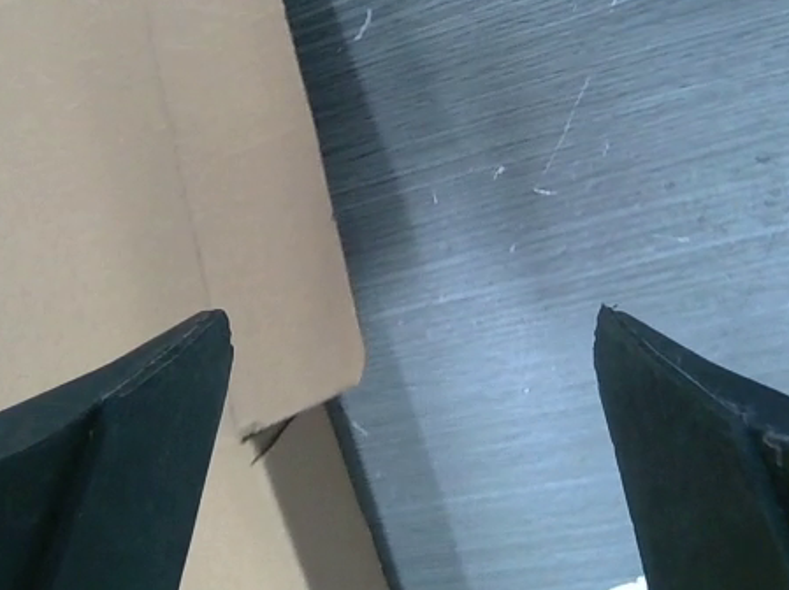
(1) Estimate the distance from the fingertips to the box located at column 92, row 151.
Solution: 164 mm
